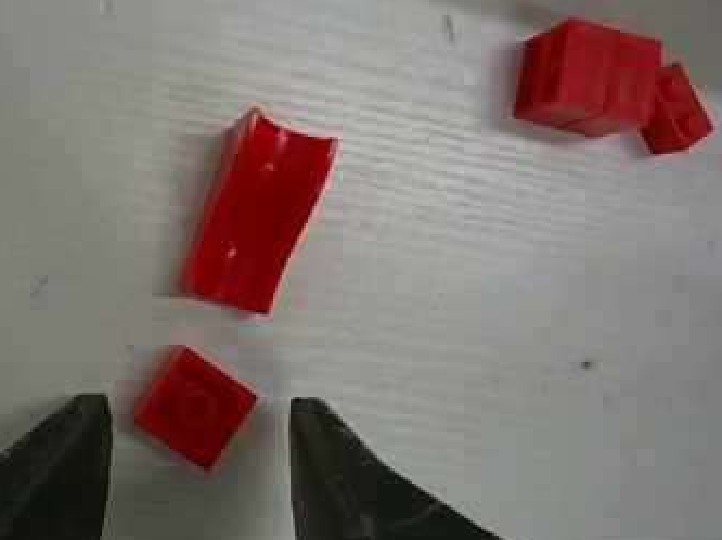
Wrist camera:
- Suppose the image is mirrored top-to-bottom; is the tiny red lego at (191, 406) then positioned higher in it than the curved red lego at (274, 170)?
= yes
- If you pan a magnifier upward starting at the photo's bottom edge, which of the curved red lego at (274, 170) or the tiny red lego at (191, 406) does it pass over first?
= the tiny red lego
